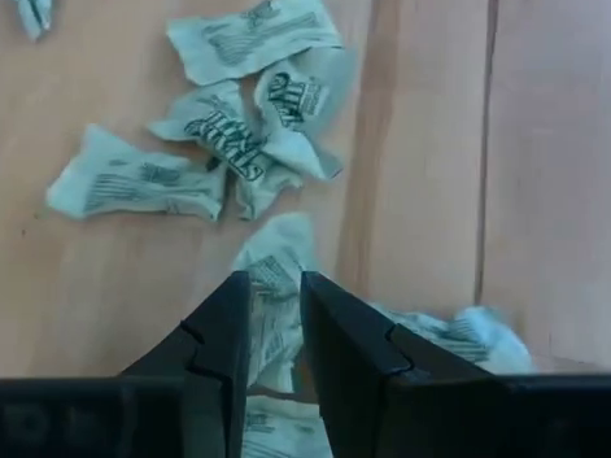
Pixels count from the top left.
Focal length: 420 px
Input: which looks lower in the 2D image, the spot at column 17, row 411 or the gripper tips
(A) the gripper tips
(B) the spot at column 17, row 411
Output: (B) the spot at column 17, row 411
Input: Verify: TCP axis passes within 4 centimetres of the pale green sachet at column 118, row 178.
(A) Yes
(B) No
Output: (B) No
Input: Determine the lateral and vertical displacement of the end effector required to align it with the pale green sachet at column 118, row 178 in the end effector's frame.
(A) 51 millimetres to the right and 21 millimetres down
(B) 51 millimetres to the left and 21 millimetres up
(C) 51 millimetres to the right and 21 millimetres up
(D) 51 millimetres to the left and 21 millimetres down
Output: (B) 51 millimetres to the left and 21 millimetres up
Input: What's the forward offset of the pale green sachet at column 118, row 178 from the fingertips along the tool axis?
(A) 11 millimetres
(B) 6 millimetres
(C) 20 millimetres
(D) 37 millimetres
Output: (D) 37 millimetres
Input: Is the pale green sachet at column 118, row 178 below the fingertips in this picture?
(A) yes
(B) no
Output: (B) no
